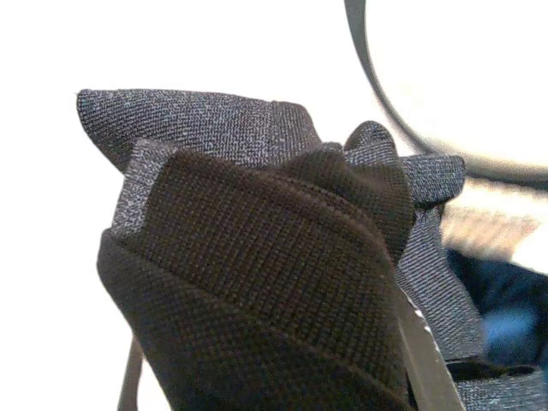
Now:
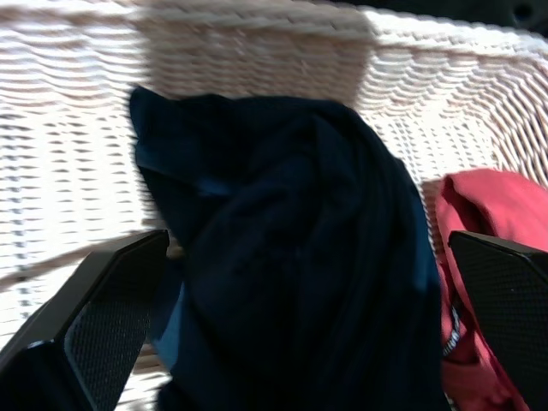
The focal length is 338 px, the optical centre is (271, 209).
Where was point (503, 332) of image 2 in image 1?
on the gripper
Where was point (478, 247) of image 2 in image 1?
on the gripper
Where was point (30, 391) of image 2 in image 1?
on the gripper
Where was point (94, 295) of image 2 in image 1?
on the gripper
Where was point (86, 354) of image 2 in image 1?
on the gripper
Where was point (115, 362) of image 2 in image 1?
on the gripper
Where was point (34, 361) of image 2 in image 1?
on the gripper
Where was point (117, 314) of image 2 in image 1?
on the gripper
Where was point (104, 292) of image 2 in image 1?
on the gripper
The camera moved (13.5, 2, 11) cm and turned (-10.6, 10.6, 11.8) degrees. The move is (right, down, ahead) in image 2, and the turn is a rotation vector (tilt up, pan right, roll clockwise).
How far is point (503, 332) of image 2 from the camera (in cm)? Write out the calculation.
Same point in image 1: it moves with the camera, so can't triangulate
Depth by eye ≈ 8.2 cm
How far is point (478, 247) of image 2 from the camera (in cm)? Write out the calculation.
Same point in image 1: it moves with the camera, so can't triangulate
Depth by eye ≈ 9.1 cm
